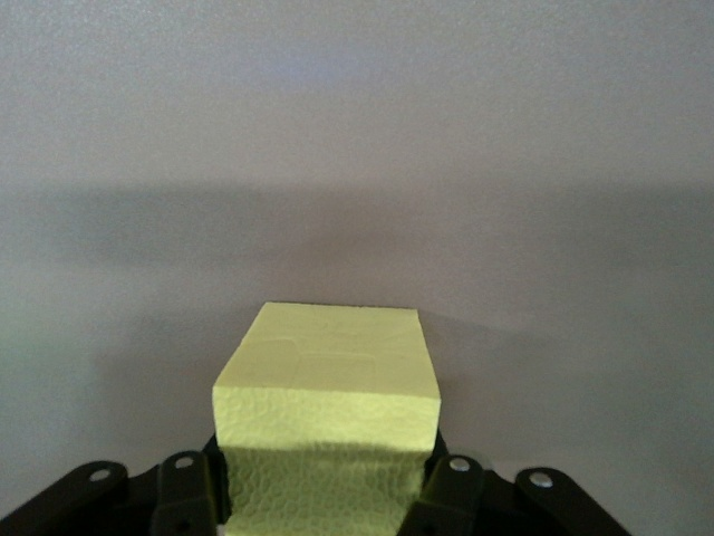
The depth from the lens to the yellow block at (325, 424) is 4.6 inches.
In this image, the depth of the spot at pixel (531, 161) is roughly 5.8 inches.
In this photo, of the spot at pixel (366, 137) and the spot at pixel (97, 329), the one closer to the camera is the spot at pixel (366, 137).
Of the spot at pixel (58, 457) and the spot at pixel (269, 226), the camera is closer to the spot at pixel (269, 226).
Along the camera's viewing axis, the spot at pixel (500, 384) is 7.2 inches out.
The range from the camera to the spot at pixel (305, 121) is 5.8 inches.
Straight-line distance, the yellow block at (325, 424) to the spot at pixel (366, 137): 3.7 inches.
